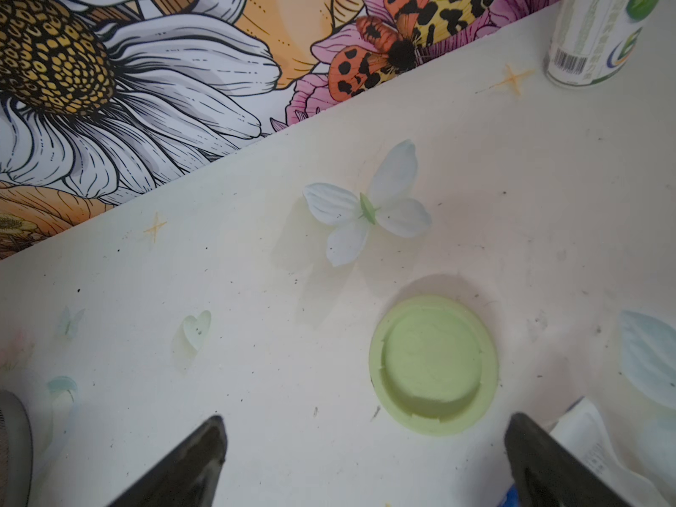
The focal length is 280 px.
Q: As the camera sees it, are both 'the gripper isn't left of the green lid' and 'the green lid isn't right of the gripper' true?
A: no
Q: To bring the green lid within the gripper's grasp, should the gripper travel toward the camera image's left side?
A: no
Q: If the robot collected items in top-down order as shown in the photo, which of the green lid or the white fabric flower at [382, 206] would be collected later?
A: the green lid
